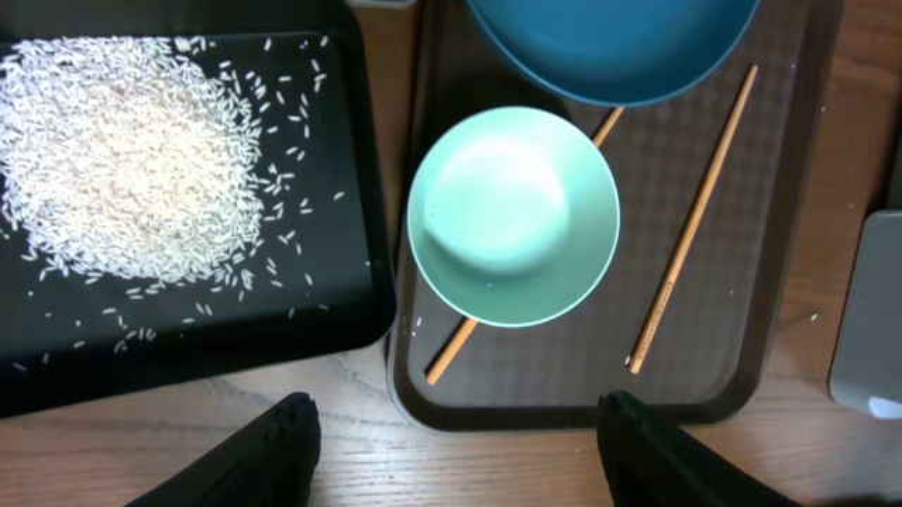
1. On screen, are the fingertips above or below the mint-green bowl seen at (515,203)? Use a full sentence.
The fingertips appear below the mint-green bowl seen at (515,203) in the camera image.
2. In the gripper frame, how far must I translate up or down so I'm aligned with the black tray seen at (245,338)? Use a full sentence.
The up/down move of the end effector in its own frame that lines it up with the black tray seen at (245,338) is 9.1cm down.
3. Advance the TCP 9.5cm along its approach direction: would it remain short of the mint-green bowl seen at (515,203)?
yes
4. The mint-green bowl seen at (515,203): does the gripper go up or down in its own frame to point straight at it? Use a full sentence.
In the end effector's frame, the vertical direction toward the mint-green bowl seen at (515,203) is down.
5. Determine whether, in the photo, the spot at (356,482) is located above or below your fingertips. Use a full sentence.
In the photo, the spot at (356,482) is below the fingertips.
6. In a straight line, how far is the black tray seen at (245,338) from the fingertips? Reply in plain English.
Distance from the fingertips to the black tray seen at (245,338): 21.3cm.
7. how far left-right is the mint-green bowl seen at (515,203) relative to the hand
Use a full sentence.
In the left-right direction, the mint-green bowl seen at (515,203) is displaced from the claw by 3.9cm to the right.
